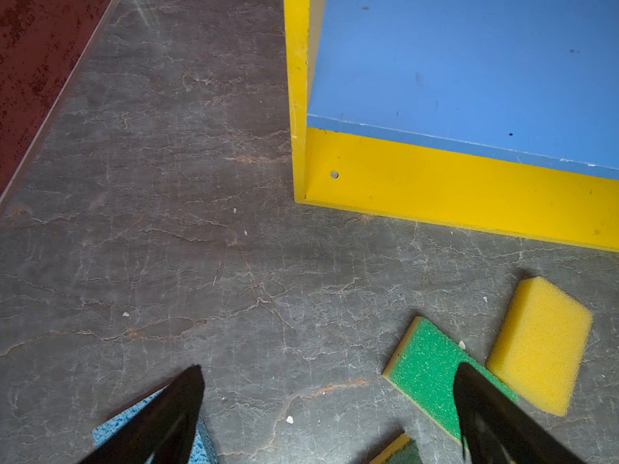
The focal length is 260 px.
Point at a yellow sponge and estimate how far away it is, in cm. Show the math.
Pixel: (538, 347)
Endpoints: (523, 396), (564, 293)
Span in the image = √((564 - 523)² + (396 - 293)²) = 111 px
Actual span ≈ 11.4 cm
Depth = focal length × actual span / span in the image = 260 × 11.4 / 111 = 26.7 cm
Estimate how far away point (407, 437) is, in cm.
24.3
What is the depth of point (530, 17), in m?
0.23
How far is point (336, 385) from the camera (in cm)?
26.0
